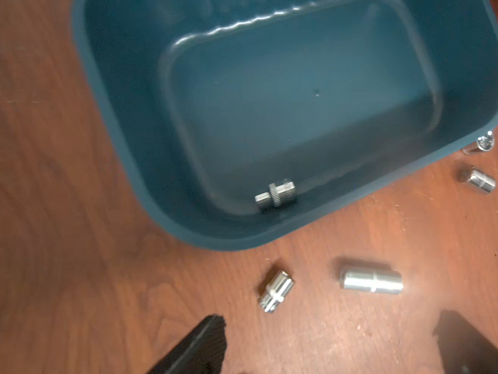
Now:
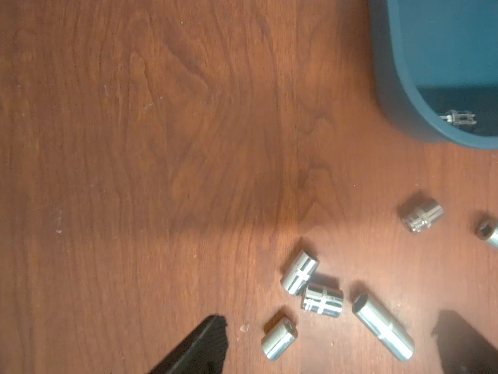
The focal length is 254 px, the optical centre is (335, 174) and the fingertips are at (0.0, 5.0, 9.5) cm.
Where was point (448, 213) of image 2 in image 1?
[306, 273]
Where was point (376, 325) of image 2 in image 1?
out of view
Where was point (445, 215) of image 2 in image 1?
[304, 276]
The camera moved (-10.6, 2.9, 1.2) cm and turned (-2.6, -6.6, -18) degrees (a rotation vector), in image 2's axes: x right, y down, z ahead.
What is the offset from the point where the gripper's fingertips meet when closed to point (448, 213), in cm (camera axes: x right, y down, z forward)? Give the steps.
Match in image 1: (306, 273)
Lens distortion: small
Without the rotation = (306, 273) rotated by (2.6, 6.6, 18) degrees = (309, 250)
Shift in x = 309 - 448 = -139 px
Pixels from centre = 309 - 335 = -26 px
Depth = (focal length * move right - pixels from centre * move ahead) / shift = (254 * (-10.6) - (-26) * 1.2) / (-139) = (-2692.4 - (-31.2)) / (-139) = -2661.2 / (-139) = 19.1 cm
Right of the camera: about 8.6 cm
Down from the camera: about 2.8 cm
Offset = (right, down, depth) - fingertips = (8.6, 2.8, 19.1) - (0.0, 5.0, 9.5) = (8.6, -2.2, 9.6) cm
Between the fingers? no
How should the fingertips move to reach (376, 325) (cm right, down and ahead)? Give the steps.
Match in image 1: out of view, so can't triangulate
Depth by eye: about 17.3 cm
Right of the camera: about 2.8 cm
Down from the camera: about 9.7 cm
Offset = (right, down, depth) - fingertips = (2.8, 9.7, 17.3) - (0.0, 5.0, 9.5) = (2.8, 4.7, 7.8) cm
Between the fingers? no
